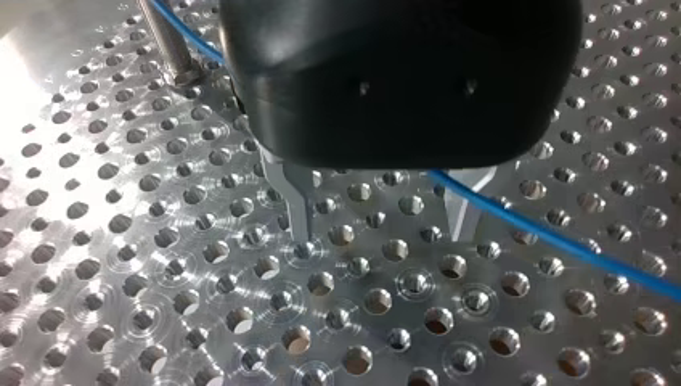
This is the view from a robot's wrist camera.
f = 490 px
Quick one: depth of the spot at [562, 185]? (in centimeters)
18.0
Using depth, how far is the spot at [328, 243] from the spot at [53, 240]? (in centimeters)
10.2
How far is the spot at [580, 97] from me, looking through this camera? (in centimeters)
20.4
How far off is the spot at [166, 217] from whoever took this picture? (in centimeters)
18.4
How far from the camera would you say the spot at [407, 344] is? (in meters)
0.151
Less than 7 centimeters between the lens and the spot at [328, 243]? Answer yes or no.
No
